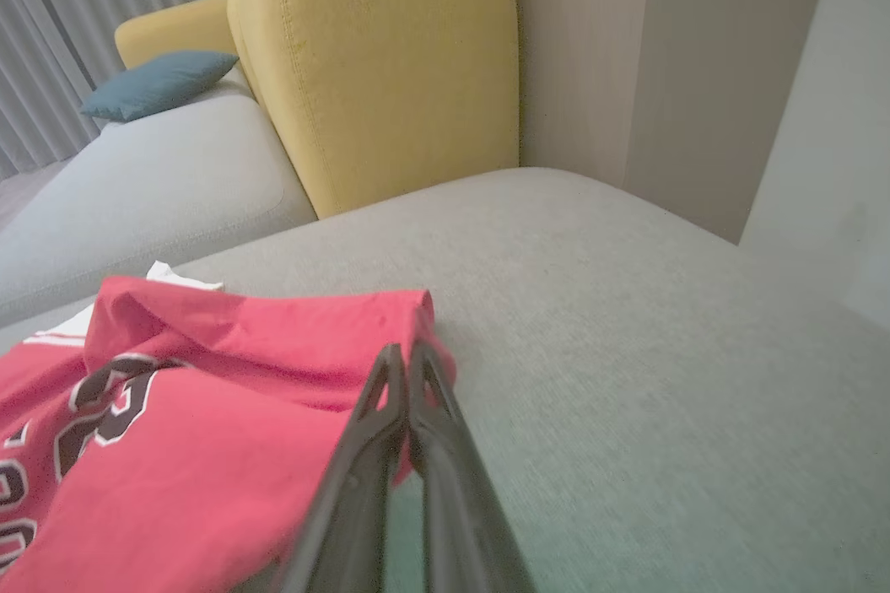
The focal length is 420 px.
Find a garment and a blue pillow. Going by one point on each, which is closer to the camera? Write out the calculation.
Garment: pixel (107, 467), depth ≈ 18.3 cm
Blue pillow: pixel (152, 88), depth ≈ 136.7 cm
Depths: 18.3 < 136.7
Closer to the camera: garment
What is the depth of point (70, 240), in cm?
58.9
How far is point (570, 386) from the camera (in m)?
0.22
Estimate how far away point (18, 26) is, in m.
2.55
